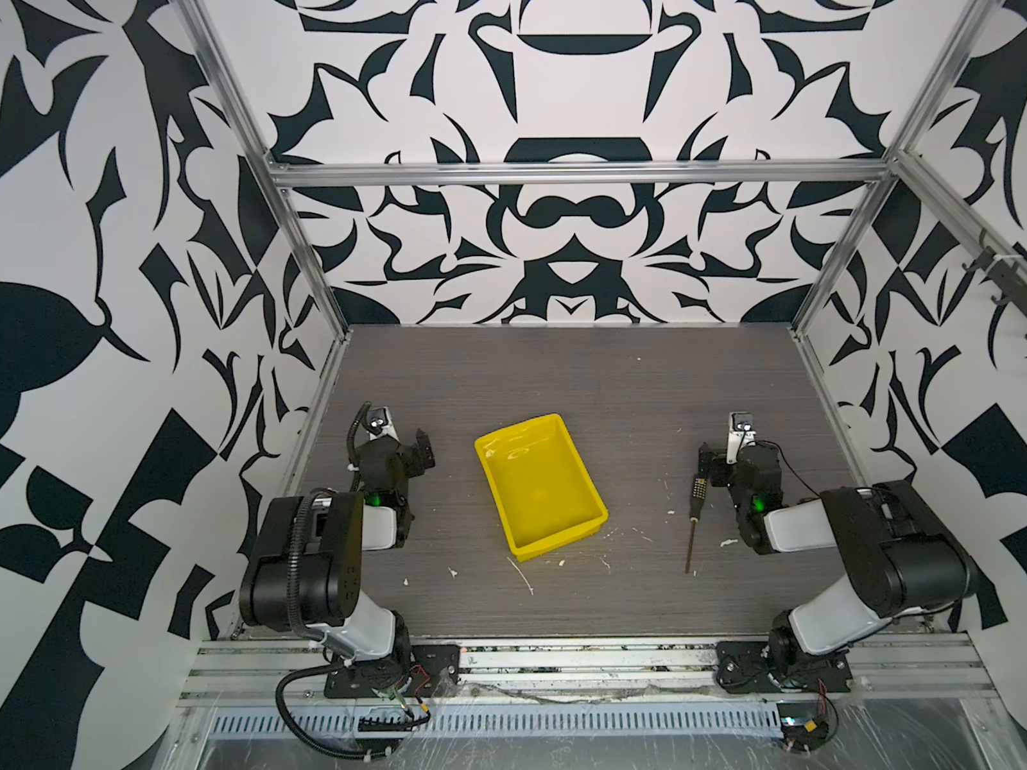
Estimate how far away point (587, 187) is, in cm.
100.0
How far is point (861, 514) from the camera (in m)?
0.507
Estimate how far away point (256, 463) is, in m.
0.940
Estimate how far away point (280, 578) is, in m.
0.454
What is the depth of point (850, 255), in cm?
108.4
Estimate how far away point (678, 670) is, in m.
0.766
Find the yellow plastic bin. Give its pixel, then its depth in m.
(543, 495), 0.955 m
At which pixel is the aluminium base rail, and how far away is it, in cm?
(209, 670), 76.7 cm
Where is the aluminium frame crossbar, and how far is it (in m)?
(271, 173), 0.935 m
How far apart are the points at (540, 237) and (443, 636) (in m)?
0.807
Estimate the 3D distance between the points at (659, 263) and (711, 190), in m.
0.195
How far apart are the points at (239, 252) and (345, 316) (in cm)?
37.9
